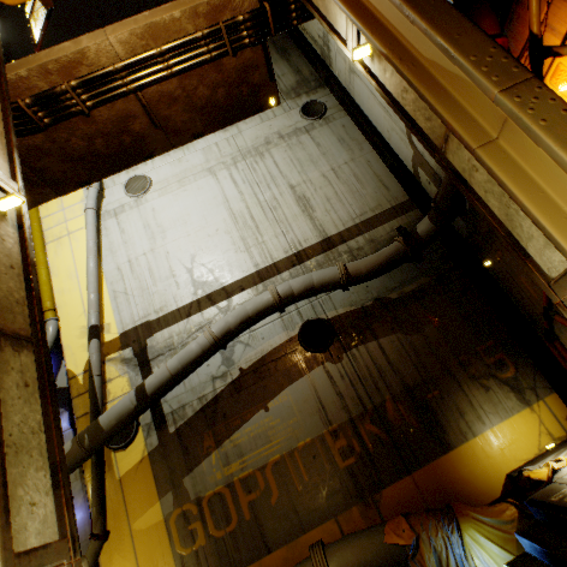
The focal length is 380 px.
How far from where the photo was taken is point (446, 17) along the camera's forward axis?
222cm

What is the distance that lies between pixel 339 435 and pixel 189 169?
827 cm

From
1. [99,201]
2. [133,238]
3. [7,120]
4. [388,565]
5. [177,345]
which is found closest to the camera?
[7,120]

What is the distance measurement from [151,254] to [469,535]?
905 cm

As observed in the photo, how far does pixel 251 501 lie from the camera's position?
308 inches

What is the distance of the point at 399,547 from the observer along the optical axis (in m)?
6.11

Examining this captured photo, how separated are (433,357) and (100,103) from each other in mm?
7593

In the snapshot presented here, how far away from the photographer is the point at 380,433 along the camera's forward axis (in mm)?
7833

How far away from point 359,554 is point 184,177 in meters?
9.83

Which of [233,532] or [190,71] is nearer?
[190,71]

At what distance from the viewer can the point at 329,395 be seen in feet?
27.2

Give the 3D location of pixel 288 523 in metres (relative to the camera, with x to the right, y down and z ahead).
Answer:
(0.13, 4.50, 7.56)

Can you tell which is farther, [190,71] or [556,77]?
[190,71]

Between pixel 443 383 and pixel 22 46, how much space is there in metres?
18.9

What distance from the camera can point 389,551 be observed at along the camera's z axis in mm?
6101

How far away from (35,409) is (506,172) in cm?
343

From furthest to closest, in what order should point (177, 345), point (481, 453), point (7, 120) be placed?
1. point (177, 345)
2. point (481, 453)
3. point (7, 120)

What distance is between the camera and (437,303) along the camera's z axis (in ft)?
28.2

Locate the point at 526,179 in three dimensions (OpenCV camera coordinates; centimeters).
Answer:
(147, -63, 218)

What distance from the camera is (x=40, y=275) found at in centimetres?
1026

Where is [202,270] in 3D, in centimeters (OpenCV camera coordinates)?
(-203, -36, 999)

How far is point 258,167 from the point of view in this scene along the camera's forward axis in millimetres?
10995

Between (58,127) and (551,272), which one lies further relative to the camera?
(58,127)
